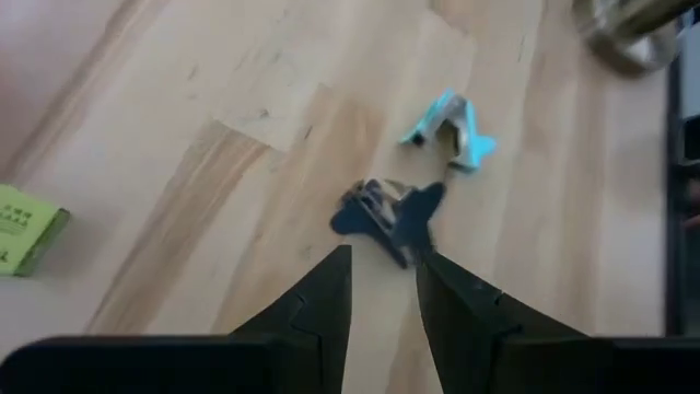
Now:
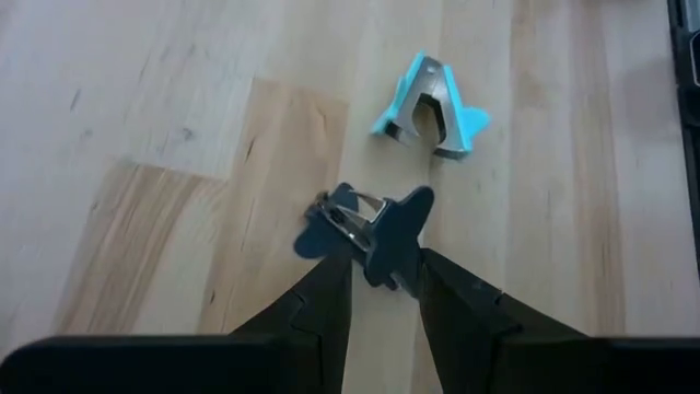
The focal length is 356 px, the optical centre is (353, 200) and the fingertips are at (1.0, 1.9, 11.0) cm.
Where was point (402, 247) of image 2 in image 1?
[415, 228]
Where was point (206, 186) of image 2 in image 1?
[270, 153]
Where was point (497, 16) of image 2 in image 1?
[517, 74]
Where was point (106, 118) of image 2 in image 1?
[208, 90]
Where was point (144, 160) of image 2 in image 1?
[230, 124]
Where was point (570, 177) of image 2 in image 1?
[558, 213]
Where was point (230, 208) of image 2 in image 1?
[285, 173]
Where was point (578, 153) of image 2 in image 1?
[568, 198]
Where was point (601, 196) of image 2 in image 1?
[583, 241]
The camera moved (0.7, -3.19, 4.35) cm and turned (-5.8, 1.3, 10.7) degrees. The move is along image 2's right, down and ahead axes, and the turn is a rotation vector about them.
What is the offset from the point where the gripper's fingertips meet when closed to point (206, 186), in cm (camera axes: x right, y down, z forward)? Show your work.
In image 1: (270, 153)
Lens distortion: small
Corrected for the turn = (270, 153) rotated by (5.8, -1.3, -10.7) degrees = (249, 133)
Disparity in y = 133 - 186 = -53 px
Pixels from centre = 133 - 200 = -67 px
Depth = (focal length · move down - pixels from centre · move ahead) / disparity = (356 · (-3.19) - (-67) · 4.35) / (-53) = (-1135.64 - (-291.45)) / (-53) = -844.19 / (-53) = 15.9 cm
Right of the camera = (x - centre x) · depth / focal length = (206 - 353) · 15.9 / 356 = -6.6 cm
Down from the camera = (y - centre y) · depth / focal length = (186 - 200) · 15.9 / 356 = -0.6 cm
Offset = (right, down, depth) - fingertips = (-6.6, -0.6, 15.9) - (1.0, 1.9, 11.0) = (-7.6, -2.5, 4.9) cm
If I closed now, would that point be between the fingertips? no
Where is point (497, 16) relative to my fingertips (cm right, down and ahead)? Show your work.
In image 1: (517, 74)
Lens distortion: small, but the point shifts too little to triangulate reliably
Depth ≈ 25.0 cm
Right of the camera ≈ 10.3 cm
Down from the camera ≈ -13.1 cm
Offset = (right, down, depth) - fingertips = (10.3, -13.1, 25.0) - (1.0, 1.9, 11.0) = (9.3, -15.0, 14.0) cm
If I closed now, would that point be between the fingertips? no
